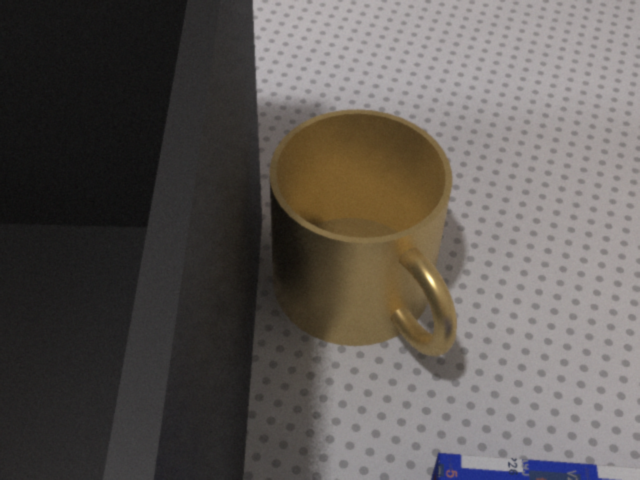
**Question:** how far away is the mug at pixel (361, 198) from the surface at (126, 313)
Use a full sentence.
**Answer:** The distance of the surface at (126, 313) from the mug at pixel (361, 198) is about 13.5 centimetres.

**Question:** The surface at (128, 445) and the mug at pixel (361, 198): which of them is farther from the lens? Use a full sentence.
**Answer:** Between the surface at (128, 445) and the mug at pixel (361, 198), the greater distance from the camera belongs to the mug at pixel (361, 198).

**Question:** What is the direct line distance between the surface at (348, 197) and the surface at (525, 228)? Reply in plain English.
**Answer:** Straight-line distance, the surface at (348, 197) to the surface at (525, 228): 10.0 centimetres.

**Question:** Report the depth value at the surface at (610, 78). Use a full sentence.
**Answer:** Seen from the camera, the surface at (610, 78) lies at a depth of 57.5 centimetres.

**Question:** Looking at this photo, what's the depth of the surface at (348, 197)? Use a full sentence.
**Answer:** The camera's distance to the surface at (348, 197) comes out to 47.9 centimetres.

**Question:** Quick one: depth of the surface at (42, 466)? Use a full sentence.
**Answer:** The depth at the surface at (42, 466) is 39.9 centimetres.

